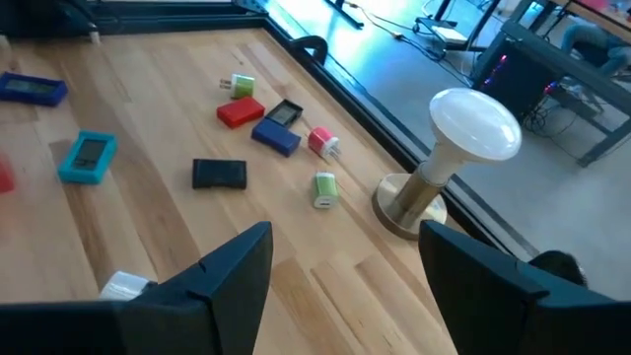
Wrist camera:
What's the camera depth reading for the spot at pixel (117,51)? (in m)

0.49 m

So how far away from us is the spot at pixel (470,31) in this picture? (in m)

3.42 m

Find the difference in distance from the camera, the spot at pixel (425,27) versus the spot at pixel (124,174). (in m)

3.06 m

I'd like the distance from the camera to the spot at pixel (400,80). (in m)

2.63 m

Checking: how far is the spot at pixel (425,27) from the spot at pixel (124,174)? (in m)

3.71 m

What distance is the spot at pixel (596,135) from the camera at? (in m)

2.77 m

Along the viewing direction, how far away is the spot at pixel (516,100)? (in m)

2.60 m

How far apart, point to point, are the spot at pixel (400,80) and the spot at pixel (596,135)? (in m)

1.82 m

